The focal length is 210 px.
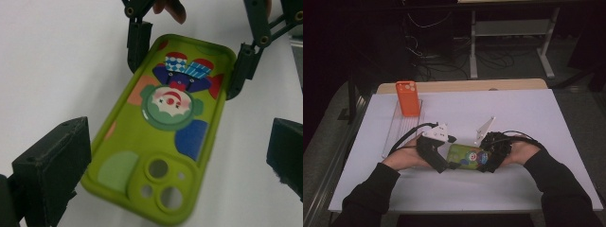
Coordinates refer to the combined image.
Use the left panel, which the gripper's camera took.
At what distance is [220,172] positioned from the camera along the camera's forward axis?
0.600ft

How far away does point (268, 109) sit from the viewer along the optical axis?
218mm

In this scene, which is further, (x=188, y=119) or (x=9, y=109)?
(x=9, y=109)

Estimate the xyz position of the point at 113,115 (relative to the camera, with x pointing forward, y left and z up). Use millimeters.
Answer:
(138, 25, -2)

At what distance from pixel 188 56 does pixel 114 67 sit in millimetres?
122

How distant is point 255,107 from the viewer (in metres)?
0.219

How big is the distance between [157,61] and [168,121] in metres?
0.054

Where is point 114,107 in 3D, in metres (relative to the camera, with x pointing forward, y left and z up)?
(0.141, 0.025, 0.004)

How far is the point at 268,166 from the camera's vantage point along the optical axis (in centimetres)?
18.4

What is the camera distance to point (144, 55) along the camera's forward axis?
163 mm

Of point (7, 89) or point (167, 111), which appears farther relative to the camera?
point (7, 89)

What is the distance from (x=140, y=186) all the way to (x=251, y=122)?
14.9 centimetres

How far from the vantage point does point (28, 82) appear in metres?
0.244

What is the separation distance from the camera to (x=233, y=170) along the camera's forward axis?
0.601 feet

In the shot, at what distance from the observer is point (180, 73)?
0.151 m

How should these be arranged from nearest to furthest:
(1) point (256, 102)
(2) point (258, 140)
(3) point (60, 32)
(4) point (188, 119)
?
(4) point (188, 119) < (2) point (258, 140) < (1) point (256, 102) < (3) point (60, 32)

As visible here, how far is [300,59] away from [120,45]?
3.976ft
